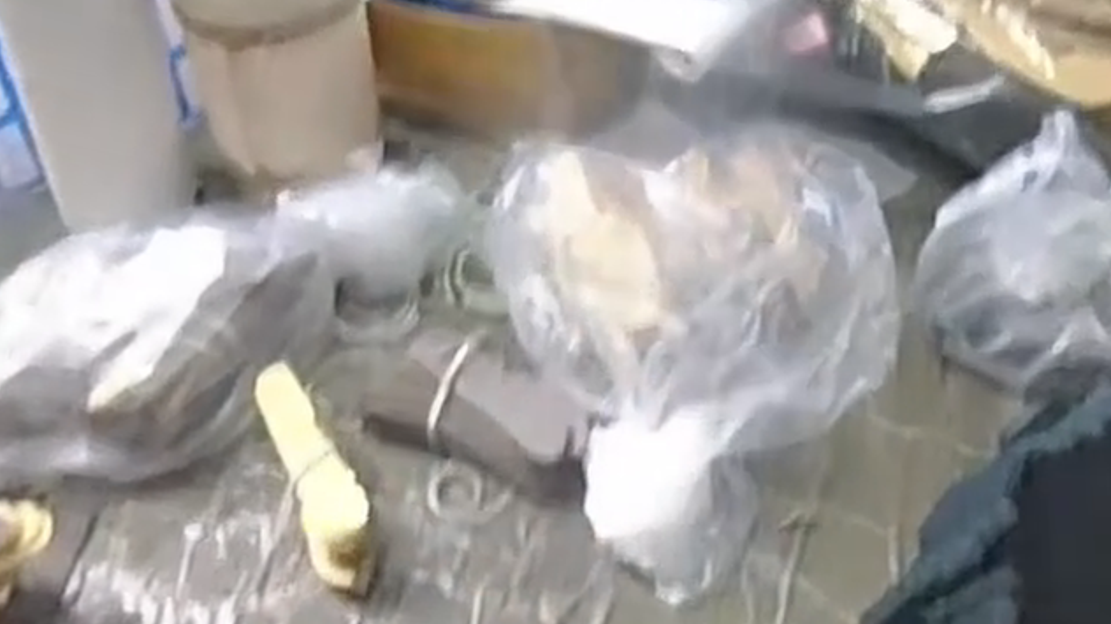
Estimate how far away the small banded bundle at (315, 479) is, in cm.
49.9
